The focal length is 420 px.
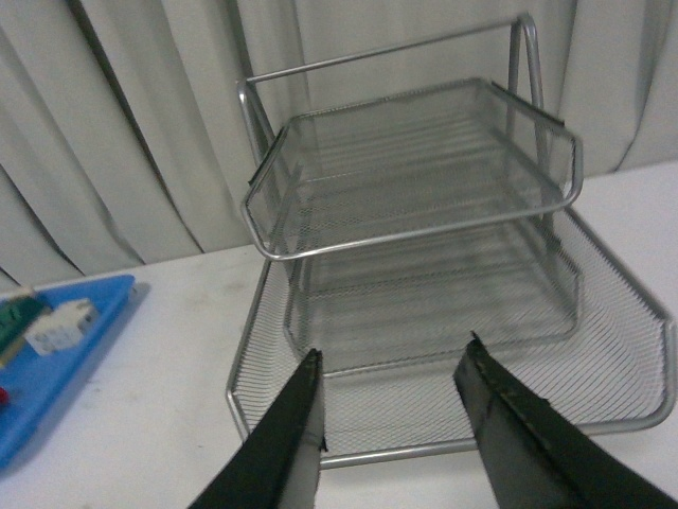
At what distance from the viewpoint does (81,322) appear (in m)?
0.55

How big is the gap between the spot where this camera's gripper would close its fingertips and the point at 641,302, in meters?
0.23

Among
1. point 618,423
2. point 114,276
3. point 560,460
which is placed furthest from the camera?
point 114,276

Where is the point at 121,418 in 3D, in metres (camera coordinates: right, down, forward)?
(-0.228, 0.166, 0.437)

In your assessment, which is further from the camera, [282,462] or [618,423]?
[618,423]

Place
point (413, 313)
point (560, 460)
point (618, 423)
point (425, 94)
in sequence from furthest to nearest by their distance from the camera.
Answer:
point (425, 94), point (413, 313), point (618, 423), point (560, 460)

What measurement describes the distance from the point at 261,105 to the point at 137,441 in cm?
40.5

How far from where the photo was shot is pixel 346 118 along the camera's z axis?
1.856 ft

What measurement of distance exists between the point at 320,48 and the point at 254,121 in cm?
14.4

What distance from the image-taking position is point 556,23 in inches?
19.84

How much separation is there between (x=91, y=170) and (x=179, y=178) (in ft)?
0.41

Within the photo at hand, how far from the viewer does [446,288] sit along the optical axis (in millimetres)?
489

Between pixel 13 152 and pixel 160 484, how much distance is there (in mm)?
516

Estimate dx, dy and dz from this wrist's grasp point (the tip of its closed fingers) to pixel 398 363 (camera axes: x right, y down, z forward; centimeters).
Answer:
(4.6, 7.2, 28.5)

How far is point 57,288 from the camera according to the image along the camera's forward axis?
66.1cm

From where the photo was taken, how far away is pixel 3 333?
1.878 feet

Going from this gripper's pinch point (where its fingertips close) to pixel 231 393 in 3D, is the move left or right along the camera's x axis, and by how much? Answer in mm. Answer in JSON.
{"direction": "left", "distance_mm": 75}

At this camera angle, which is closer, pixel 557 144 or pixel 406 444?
pixel 406 444

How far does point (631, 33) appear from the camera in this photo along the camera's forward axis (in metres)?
0.51

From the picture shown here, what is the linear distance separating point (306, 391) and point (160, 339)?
50.9 cm

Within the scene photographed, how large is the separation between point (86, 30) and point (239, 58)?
0.19 metres

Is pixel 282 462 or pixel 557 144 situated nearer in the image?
pixel 282 462

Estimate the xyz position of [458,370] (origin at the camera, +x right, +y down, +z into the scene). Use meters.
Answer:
(0.028, 0.026, 0.101)

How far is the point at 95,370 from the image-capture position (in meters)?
0.51

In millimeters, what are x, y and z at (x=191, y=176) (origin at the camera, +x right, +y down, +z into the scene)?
(-215, -120, 609)

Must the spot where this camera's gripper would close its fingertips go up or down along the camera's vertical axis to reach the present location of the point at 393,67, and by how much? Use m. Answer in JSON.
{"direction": "up", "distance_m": 0.264}

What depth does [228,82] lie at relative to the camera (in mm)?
525
